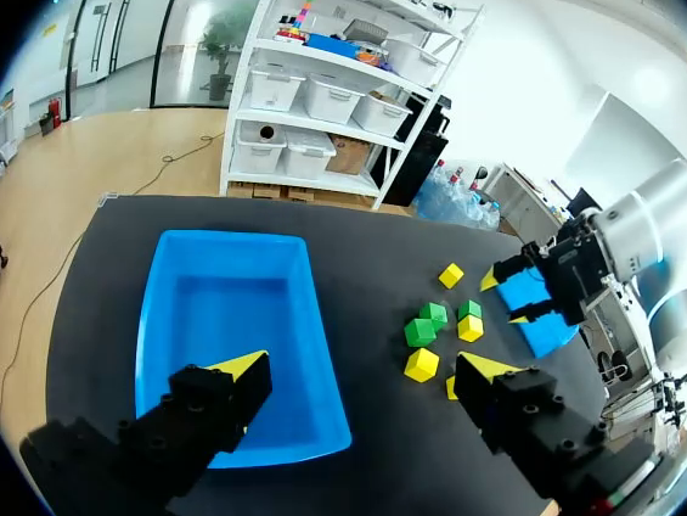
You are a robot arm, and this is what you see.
[request] What's the camera's distance to the point at (257, 186)? Roughly is fine.
[reply] 5ft
[request] Estimate the distance that separates the point at (332, 125) and the point at (550, 336). Roughly is fine.
[reply] 5ft
[request] Compare the depth of the point at (326, 138) and the point at (332, 125); which is closer to the camera?
[reply] The point at (332, 125)
[request] How far away does the point at (343, 104) sit from the point where this was shot? Roughly is fine.
[reply] 4ft
[request] Depth ordering question: the point at (550, 336) in front of the point at (540, 90) relative to the camera? Write 1 for yes and 0 for no.
[reply] 1
[request] Q: distance between the point at (148, 346) and the point at (540, 90)? Roughly is fine.
[reply] 10ft
[request] Let me know whether the point at (148, 346) is farther from the camera than 0.4ft. Write 1 for yes and 0 for no.
[reply] 1
[request] How far from the point at (326, 138) is the point at (343, 104)? Roughly is fine.
[reply] 1ft
